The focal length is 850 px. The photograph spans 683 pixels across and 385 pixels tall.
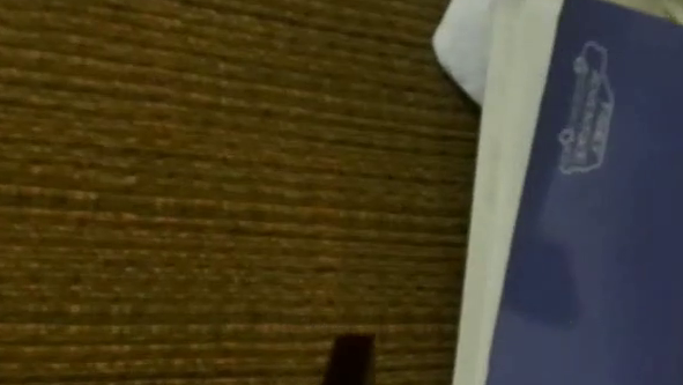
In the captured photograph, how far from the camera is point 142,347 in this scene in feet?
0.54

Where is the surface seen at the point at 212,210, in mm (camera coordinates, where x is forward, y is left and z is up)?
(173, 25, -4)

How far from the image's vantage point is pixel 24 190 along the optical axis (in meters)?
0.16

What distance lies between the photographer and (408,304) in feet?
0.61

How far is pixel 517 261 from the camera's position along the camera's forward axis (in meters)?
0.17

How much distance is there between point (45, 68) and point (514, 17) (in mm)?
92

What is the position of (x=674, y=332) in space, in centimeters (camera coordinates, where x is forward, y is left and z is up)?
(18.5, -7.6, -3.2)

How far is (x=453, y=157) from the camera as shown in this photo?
0.648 ft

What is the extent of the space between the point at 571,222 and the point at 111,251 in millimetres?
91

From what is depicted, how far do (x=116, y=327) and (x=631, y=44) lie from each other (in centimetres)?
11.8

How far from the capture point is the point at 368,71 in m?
0.19

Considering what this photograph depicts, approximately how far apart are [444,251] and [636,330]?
0.05 meters

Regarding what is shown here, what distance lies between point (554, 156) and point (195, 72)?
0.07 m

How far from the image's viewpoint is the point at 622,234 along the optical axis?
17.8 centimetres

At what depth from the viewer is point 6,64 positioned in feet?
0.53

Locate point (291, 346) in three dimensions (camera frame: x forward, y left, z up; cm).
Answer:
(17.5, 1.0, -3.2)

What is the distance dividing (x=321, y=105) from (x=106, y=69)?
0.04 m

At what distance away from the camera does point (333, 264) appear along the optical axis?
0.18m
